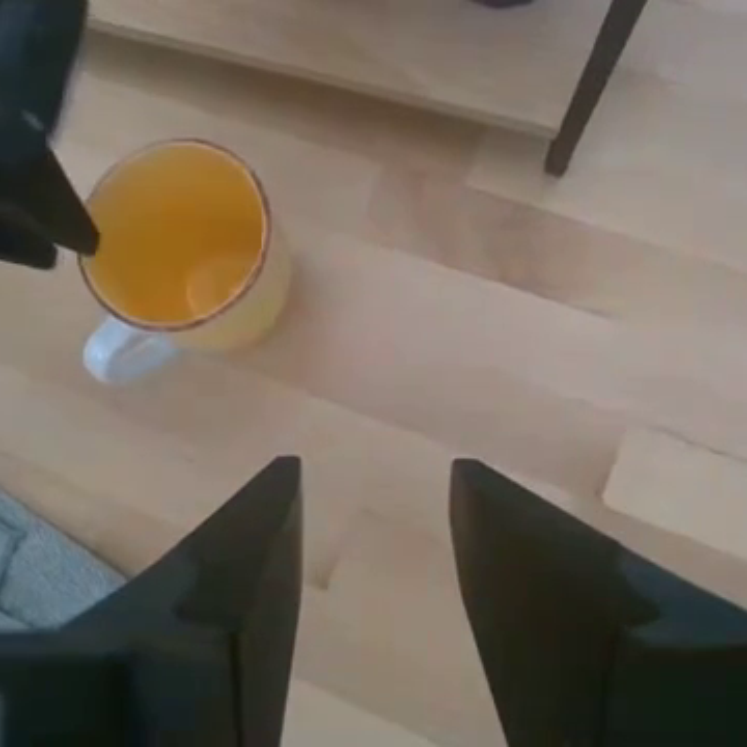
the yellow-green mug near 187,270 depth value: 0.39 m
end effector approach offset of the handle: 0.20 m
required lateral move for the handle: left
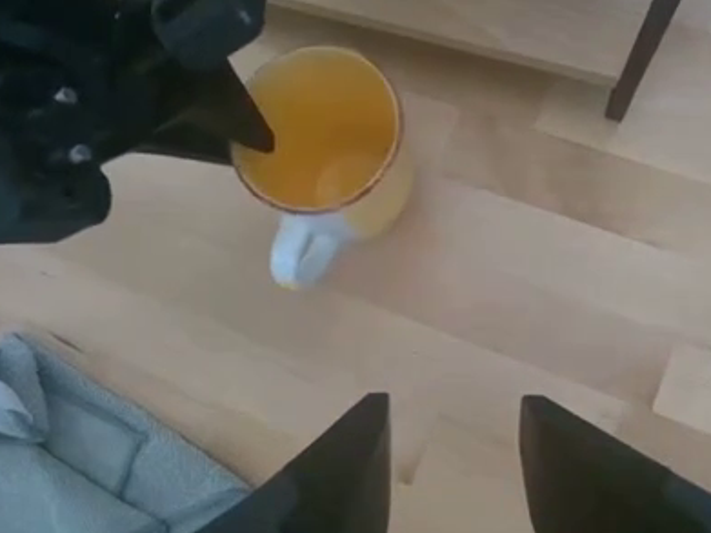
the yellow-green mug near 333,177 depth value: 0.35 m
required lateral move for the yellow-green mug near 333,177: left
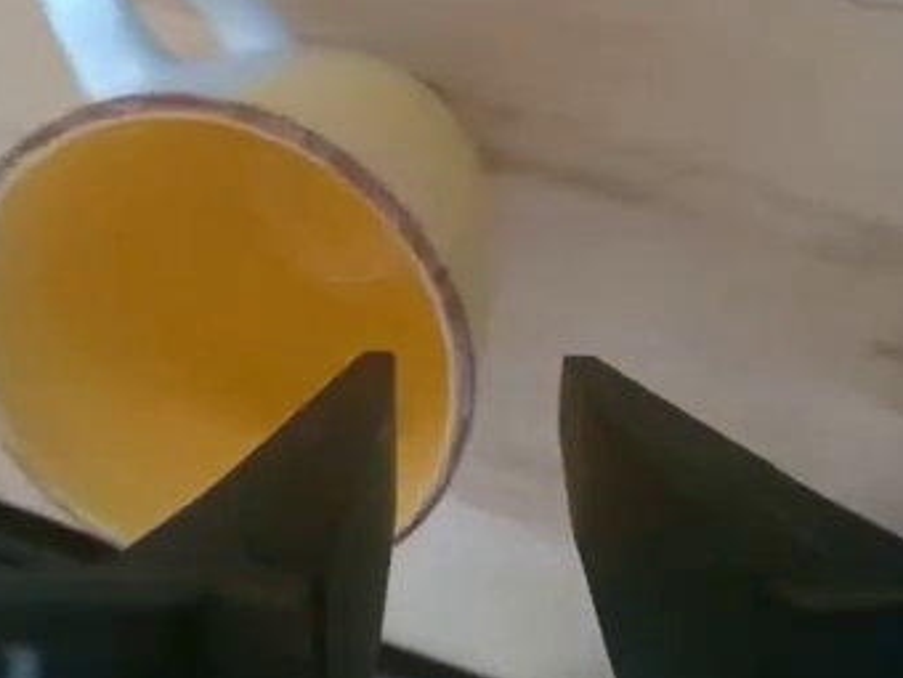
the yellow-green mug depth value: 0.15 m
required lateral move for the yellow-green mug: left
